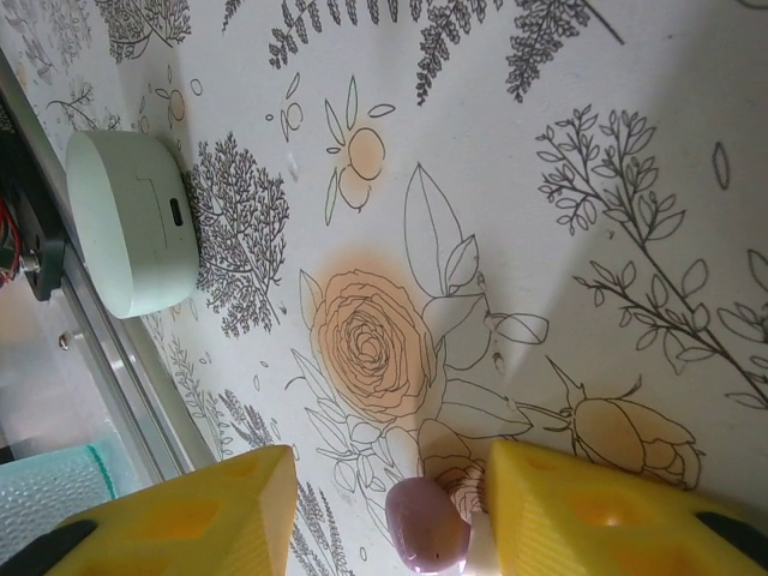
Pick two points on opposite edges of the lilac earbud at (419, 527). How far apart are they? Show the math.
Real size ≈ 1.4 cm
Edges: (394, 542), (454, 507)
Apparent size = √((454 − 394)² + (542 − 507)²) = 69 px
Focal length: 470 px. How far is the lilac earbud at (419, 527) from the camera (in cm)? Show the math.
Distance = focal length × real size / apparent size = 470 × 1.4 / 69 = 9.5 cm
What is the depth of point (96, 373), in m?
0.264
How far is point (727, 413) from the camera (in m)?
0.065
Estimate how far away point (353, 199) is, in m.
0.104
